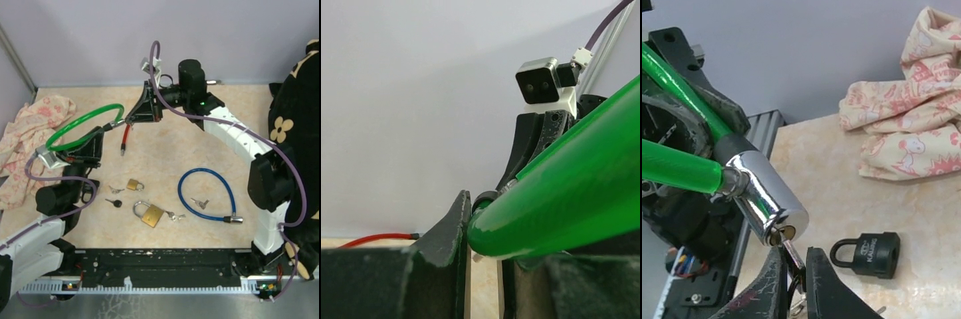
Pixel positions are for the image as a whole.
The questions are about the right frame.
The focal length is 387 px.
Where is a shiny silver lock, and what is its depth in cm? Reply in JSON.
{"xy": [764, 198], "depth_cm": 14.8}
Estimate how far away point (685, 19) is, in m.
0.643
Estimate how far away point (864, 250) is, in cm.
47.5
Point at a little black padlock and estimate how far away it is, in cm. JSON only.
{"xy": [866, 253], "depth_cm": 47.0}
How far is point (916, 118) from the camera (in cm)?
54.2
